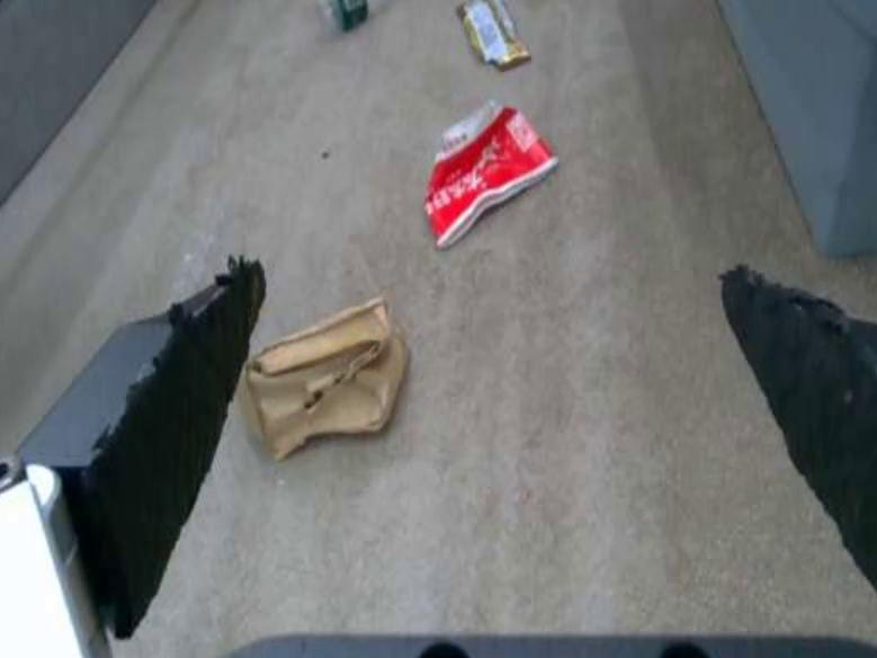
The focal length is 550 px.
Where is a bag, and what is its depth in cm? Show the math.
Pixel: (328, 379)
Endpoints: (248, 423), (405, 349)
Size in pixels = sqrt((405 - 248)^2 + (423 - 349)^2) = 174 px
Physical size ≈ 15.9 cm
Distance from the camera = focal length * physical size / size in pixels = 550 * 15.9 / 174 = 50.3 cm
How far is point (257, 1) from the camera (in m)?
1.232
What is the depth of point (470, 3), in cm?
93.4
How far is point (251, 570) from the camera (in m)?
0.479
